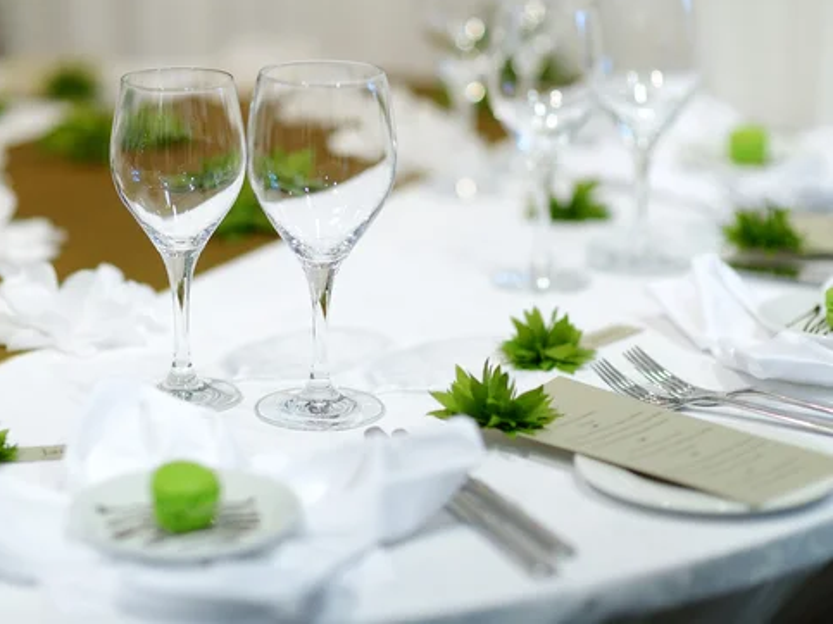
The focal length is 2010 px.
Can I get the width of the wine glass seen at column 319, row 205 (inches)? 2.8 in, roughly.
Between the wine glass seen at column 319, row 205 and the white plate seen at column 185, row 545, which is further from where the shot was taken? The wine glass.
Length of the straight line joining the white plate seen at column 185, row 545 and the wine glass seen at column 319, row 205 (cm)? Around 26.0 cm.
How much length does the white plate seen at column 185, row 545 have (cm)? 11.5 cm.
